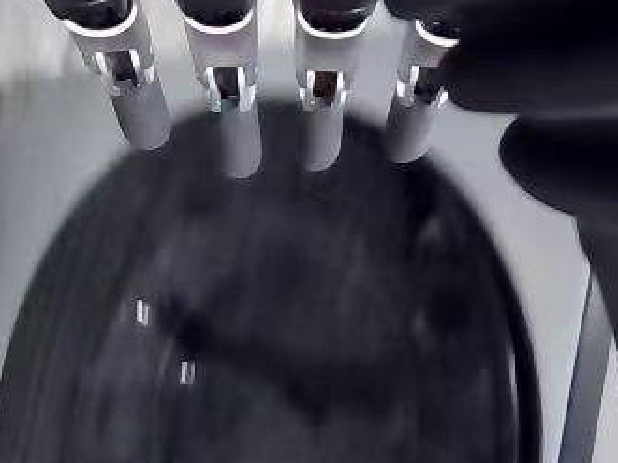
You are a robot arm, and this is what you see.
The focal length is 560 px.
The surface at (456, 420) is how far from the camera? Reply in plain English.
In camera coordinates, the surface at (456, 420) has a depth of 13.2 in.
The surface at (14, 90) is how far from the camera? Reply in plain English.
In camera coordinates, the surface at (14, 90) has a depth of 27.4 in.
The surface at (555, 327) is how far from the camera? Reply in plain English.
In camera coordinates, the surface at (555, 327) has a depth of 12.2 in.
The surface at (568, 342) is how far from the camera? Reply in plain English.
In camera coordinates, the surface at (568, 342) has a depth of 11.9 in.
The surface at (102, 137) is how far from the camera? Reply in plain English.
In camera coordinates, the surface at (102, 137) has a depth of 23.7 in.
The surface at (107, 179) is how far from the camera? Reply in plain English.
In camera coordinates, the surface at (107, 179) has a depth of 22.5 in.
